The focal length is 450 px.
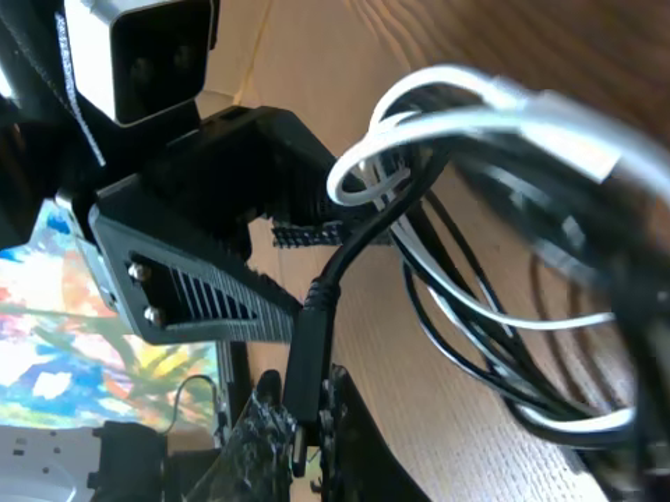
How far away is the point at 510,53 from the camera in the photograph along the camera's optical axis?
241 millimetres

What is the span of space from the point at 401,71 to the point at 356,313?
179 mm

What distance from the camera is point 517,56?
0.237 meters

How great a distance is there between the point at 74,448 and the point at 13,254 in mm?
693

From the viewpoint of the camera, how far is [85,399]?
4.333ft

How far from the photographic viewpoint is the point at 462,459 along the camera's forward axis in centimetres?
23.5

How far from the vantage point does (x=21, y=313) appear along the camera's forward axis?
3.312 feet

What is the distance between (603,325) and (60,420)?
1.600 meters

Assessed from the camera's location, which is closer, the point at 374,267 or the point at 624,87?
the point at 624,87

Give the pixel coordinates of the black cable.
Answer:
[320,301]

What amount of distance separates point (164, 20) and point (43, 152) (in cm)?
11.5

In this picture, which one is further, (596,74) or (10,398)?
(10,398)

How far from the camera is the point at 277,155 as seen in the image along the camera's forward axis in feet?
0.653

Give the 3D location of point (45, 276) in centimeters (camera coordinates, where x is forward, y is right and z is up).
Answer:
(95.3, -64.7, -5.8)

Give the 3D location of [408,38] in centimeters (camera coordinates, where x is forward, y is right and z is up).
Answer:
(32.8, 5.2, 15.2)

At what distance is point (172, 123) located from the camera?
190mm

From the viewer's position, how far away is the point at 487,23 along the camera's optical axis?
0.848 ft

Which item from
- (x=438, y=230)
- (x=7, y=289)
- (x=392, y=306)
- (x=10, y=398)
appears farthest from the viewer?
(x=10, y=398)
